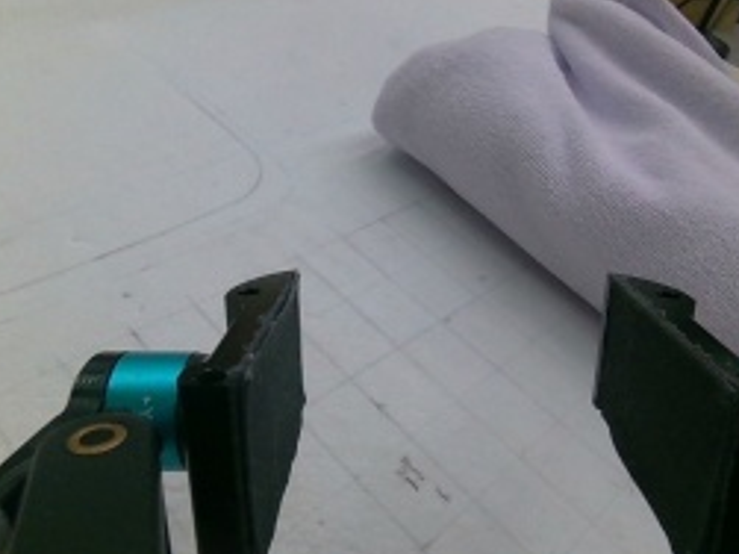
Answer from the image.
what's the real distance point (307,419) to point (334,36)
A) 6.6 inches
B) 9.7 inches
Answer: B
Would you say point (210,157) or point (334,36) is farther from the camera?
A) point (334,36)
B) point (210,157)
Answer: A
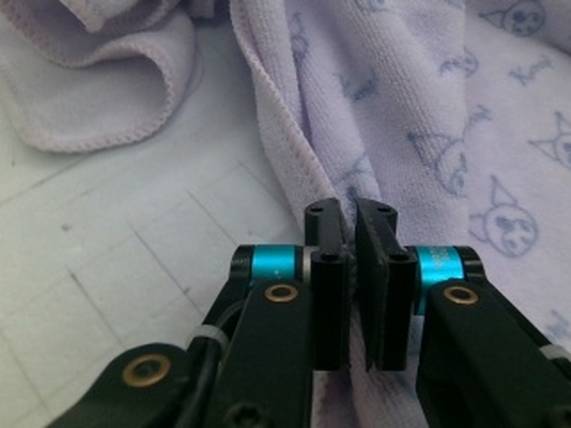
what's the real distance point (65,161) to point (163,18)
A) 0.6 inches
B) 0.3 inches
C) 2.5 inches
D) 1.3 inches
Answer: C
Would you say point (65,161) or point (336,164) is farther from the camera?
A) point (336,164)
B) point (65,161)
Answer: B
